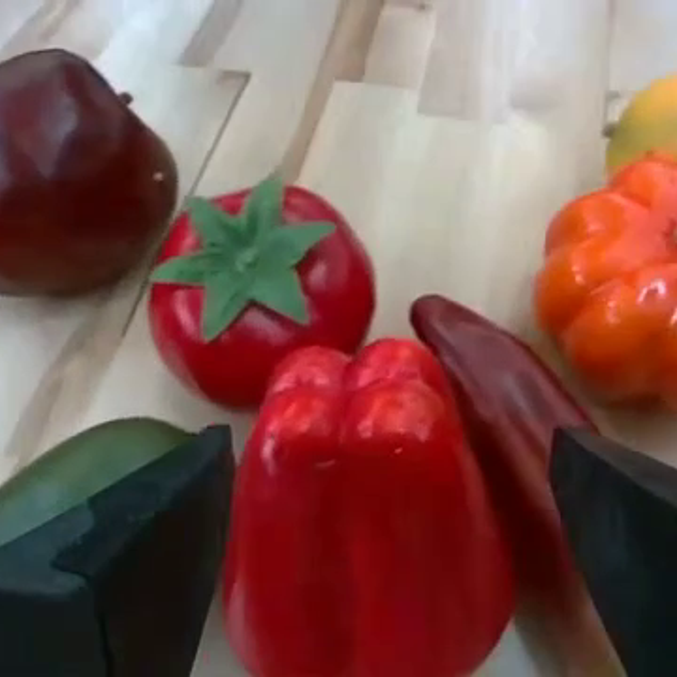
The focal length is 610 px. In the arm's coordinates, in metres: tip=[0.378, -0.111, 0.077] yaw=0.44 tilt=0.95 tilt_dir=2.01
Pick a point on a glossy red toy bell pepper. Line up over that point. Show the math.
Glossy red toy bell pepper: pixel (373, 508)
Spot straight below the gripper: (392, 471)
Offset right in the image: about -0.003 m
Offset up in the image: about -0.005 m
Image right, in the arm's axes = (cos(yaw), sin(yaw)) = (cos(0.44), sin(0.44)) = (0.905, 0.426)
Image up, in the arm's axes = (-sin(yaw), cos(yaw)) = (-0.426, 0.905)
Move = offset right * image right + offset up * image up = -0.003 * (0.905, 0.426) + (-0.005) * (-0.426, 0.905) = (-0.001, -0.006) m
New position = tip + move = (0.378, -0.111) + (-0.001, -0.006) = (0.377, -0.117) m
Distance to move = sqrt((-0.001)^2 + (-0.006)^2) = 0.006 m
Already lined up (within 0.02 m)? 0.006 < 0.02, so yes
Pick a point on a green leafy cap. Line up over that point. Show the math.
Green leafy cap: pixel (258, 286)
Spot straight below the gripper: (392, 471)
Offset right in the image: about -0.032 m
Offset up in the image: about 0.057 m
Image right, in the arm's axes = (cos(yaw), sin(yaw)) = (cos(0.44), sin(0.44)) = (0.905, 0.426)
Image up, in the arm's axes = (-sin(yaw), cos(yaw)) = (-0.426, 0.905)
Move = offset right * image right + offset up * image up = -0.032 * (0.905, 0.426) + 0.057 * (-0.426, 0.905) = (-0.053, 0.038) m
New position = tip + move = (0.378, -0.111) + (-0.053, 0.038) = (0.325, -0.073) m
Distance to move = sqrt((-0.053)^2 + 0.038^2) = 0.065 m
Already lined up (within 0.02 m)? 0.065 >= 0.02, so no
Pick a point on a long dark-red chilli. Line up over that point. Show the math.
Long dark-red chilli: pixel (508, 418)
Spot straight below the gripper: (392, 471)
Offset right in the image: about 0.036 m
Offset up in the image: about 0.033 m
Image right, in the arm's axes = (cos(yaw), sin(yaw)) = (cos(0.44), sin(0.44)) = (0.905, 0.426)
Image up, in the arm's axes = (-sin(yaw), cos(yaw)) = (-0.426, 0.905)
Move = offset right * image right + offset up * image up = 0.036 * (0.905, 0.426) + 0.033 * (-0.426, 0.905) = (0.019, 0.045) m
New position = tip + move = (0.378, -0.111) + (0.019, 0.045) = (0.397, -0.066) m
Distance to move = sqrt(0.019^2 + 0.045^2) = 0.049 m
Already lined up (within 0.02 m)? 0.049 >= 0.02, so no
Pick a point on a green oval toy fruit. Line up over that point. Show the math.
Green oval toy fruit: pixel (68, 480)
Spot straight below the gripper: (392, 471)
Offset right in the image: about -0.078 m
Offset up in the image: about 0.011 m
Image right, in the arm's axes = (cos(yaw), sin(yaw)) = (cos(0.44), sin(0.44)) = (0.905, 0.426)
Image up, in the arm's axes = (-sin(yaw), cos(yaw)) = (-0.426, 0.905)
Move = offset right * image right + offset up * image up = -0.078 * (0.905, 0.426) + 0.011 * (-0.426, 0.905) = (-0.075, -0.023) m
New position = tip + move = (0.378, -0.111) + (-0.075, -0.023) = (0.303, -0.134) m
Distance to move = sqrt((-0.075)^2 + (-0.023)^2) = 0.078 m
Already lined up (within 0.02 m)? 0.078 >= 0.02, so no
